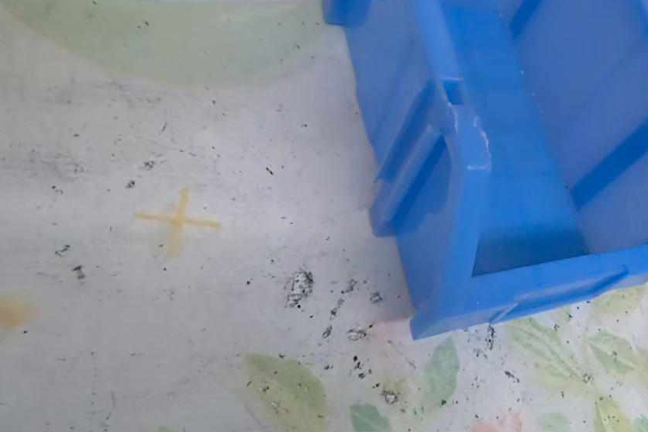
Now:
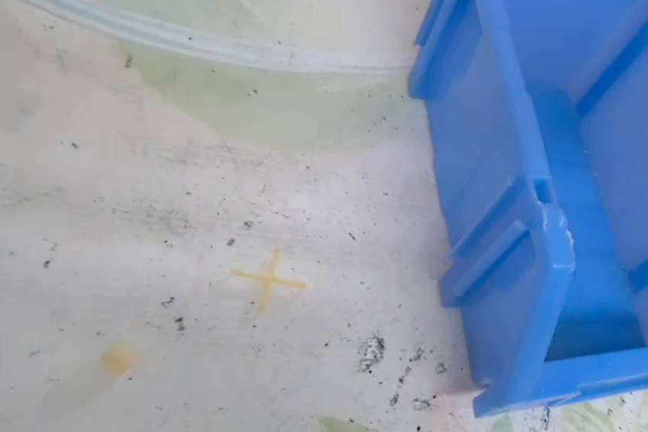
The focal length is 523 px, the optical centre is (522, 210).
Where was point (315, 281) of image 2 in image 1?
[230, 219]
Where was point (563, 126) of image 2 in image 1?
[494, 45]
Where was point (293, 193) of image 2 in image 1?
[199, 129]
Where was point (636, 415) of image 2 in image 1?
[584, 328]
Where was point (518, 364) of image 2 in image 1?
[446, 278]
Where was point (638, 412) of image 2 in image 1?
[585, 325]
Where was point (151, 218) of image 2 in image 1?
[34, 163]
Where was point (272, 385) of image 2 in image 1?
[190, 327]
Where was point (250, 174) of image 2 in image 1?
[147, 112]
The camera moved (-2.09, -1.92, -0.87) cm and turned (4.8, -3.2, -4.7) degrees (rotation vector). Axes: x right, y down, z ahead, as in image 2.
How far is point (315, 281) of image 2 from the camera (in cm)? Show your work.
Same point in image 1: (230, 219)
Lens distortion: small
Without the rotation = (230, 219) rotated by (-4.8, 3.2, 4.7) degrees = (265, 240)
Parallax in x = 265 − 315 = -50 px
Pixels from centre = 265 − 522 = -257 px
Depth = (focal length × move right − pixels from centre × move ahead) ÷ parallax = (523 × (-2.09) − (-257) × (-0.87)) ÷ (-50) = (-1093.07 − 223.59) ÷ (-50) = -1316.66 ÷ (-50) = 26.3 cm
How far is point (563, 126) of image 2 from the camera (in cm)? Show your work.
Same point in image 1: (494, 45)
Lens distortion: small, but non-square pixels can throw off triangulation
Estimated depth ≈ 40.6 cm
